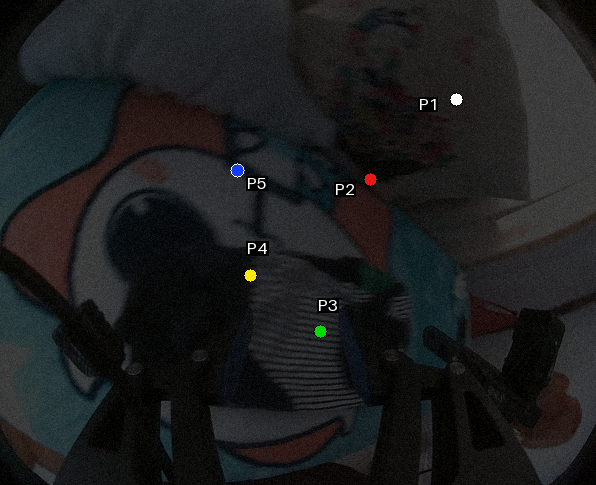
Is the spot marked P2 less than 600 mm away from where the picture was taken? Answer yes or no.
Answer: yes
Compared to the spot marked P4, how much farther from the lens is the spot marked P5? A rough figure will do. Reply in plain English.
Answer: Estimated 56 mm.
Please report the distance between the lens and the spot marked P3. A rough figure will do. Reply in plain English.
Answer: I'd say 209 mm.
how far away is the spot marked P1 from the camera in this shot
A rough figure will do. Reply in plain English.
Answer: Somewhere near 133 mm.
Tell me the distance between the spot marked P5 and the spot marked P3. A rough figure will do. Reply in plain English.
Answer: ~178 mm
